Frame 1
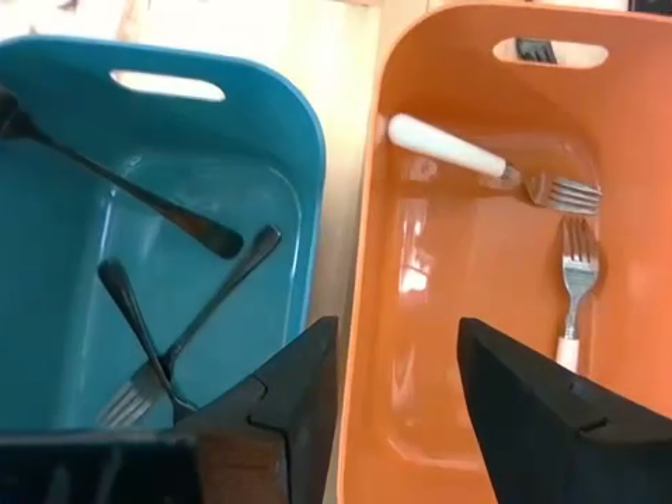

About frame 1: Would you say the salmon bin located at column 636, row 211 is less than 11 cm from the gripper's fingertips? no
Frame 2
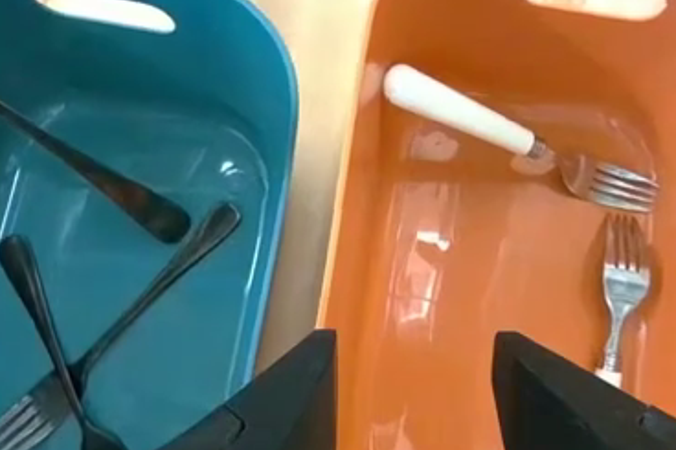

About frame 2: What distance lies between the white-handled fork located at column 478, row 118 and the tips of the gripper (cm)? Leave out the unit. 19.4
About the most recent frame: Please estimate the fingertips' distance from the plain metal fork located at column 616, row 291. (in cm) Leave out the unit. 24.5
